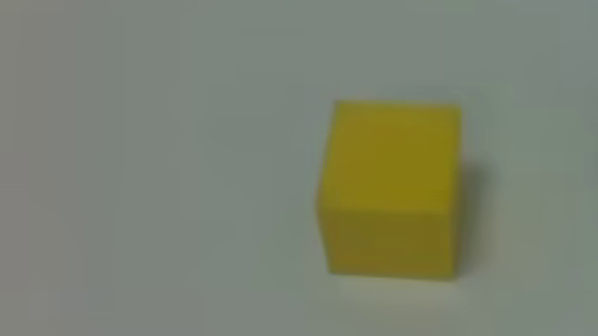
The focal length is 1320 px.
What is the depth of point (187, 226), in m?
0.418
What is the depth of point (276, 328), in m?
0.394
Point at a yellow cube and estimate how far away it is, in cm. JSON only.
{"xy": [393, 187], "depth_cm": 38.3}
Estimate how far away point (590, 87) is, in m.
0.453
